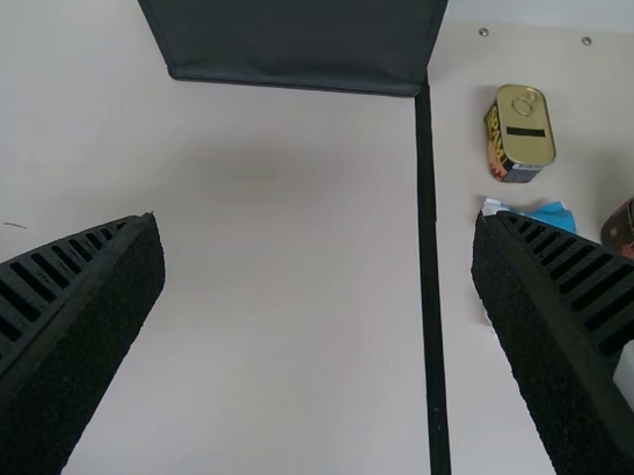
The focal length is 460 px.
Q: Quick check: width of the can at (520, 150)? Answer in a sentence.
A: The span of the can at (520, 150) from edge to edge is 64 millimetres.
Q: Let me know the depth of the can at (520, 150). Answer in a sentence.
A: The photo places the can at (520, 150) at a depth of 462 millimetres.
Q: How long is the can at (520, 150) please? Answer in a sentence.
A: At full length, the can at (520, 150) measures close to 107 millimetres.
